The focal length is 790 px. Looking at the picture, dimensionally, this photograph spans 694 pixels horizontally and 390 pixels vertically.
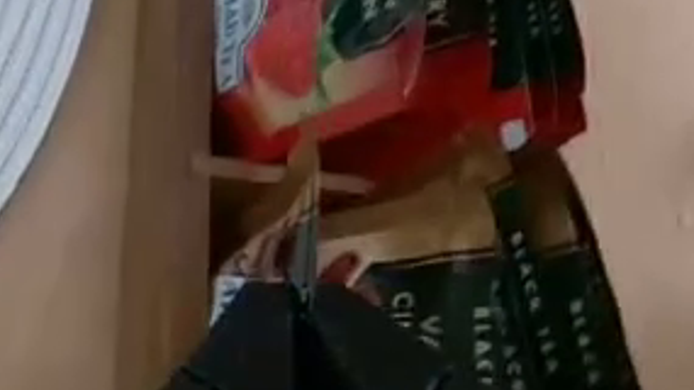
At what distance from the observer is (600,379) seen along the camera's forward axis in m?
0.128

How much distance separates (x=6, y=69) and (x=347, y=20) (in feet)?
0.320

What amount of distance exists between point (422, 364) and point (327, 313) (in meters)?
0.015

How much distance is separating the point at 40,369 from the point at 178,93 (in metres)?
0.069

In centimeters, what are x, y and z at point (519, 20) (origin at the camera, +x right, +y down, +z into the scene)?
(3.1, -3.2, 15.1)

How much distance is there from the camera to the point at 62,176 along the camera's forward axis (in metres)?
0.185

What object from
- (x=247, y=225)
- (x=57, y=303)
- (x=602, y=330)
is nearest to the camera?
(x=602, y=330)

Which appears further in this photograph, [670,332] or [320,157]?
[670,332]

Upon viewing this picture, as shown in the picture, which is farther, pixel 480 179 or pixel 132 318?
pixel 132 318

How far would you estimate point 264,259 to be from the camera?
0.141 metres

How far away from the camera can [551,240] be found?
0.135 metres

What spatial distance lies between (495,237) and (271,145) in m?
0.043

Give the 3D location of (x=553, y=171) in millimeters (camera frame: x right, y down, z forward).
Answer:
(34, -4, 139)

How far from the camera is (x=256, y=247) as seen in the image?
0.145 metres

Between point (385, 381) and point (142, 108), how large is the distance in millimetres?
136

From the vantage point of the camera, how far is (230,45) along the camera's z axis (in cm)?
15.7

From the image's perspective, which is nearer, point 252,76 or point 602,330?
point 602,330

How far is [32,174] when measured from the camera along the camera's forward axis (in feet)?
0.595

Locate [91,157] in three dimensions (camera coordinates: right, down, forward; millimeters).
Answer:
(-64, -9, 190)

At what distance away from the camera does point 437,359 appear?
0.080 meters

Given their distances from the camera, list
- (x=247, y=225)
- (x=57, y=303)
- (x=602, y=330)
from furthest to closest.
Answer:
(x=57, y=303) > (x=247, y=225) > (x=602, y=330)

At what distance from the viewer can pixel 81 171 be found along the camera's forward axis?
18.7 centimetres
